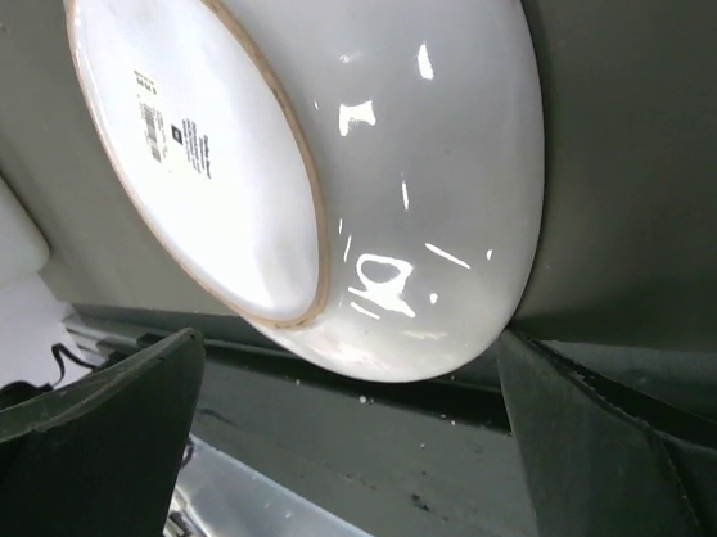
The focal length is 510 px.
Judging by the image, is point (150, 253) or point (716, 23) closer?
point (716, 23)

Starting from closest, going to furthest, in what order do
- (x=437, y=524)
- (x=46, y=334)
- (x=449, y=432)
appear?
(x=449, y=432), (x=437, y=524), (x=46, y=334)

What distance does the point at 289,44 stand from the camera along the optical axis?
11.0cm

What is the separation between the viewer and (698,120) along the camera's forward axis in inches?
3.43

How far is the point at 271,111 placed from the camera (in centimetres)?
12.3

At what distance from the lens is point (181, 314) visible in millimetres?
355

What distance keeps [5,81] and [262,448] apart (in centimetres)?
30.5

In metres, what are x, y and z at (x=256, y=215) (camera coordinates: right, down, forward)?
(-0.032, -0.017, 0.157)

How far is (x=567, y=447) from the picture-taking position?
0.100 meters

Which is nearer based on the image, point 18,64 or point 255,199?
point 255,199

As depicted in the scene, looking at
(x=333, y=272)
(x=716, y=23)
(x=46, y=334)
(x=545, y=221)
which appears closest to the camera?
(x=716, y=23)

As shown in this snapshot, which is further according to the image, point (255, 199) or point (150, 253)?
point (150, 253)

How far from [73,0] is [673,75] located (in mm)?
167

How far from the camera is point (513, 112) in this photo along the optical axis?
0.336 feet

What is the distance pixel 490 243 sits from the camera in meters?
0.121

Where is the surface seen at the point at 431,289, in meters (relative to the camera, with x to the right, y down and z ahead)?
(0.020, 0.006, 0.136)

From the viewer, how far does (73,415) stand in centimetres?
8.3

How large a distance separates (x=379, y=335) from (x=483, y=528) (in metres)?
0.118

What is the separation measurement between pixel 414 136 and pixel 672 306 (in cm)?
6.8

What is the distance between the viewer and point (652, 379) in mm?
125

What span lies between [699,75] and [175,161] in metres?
0.149

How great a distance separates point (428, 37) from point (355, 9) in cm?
1.6

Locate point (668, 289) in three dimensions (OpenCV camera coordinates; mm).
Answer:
(67, 5, 107)
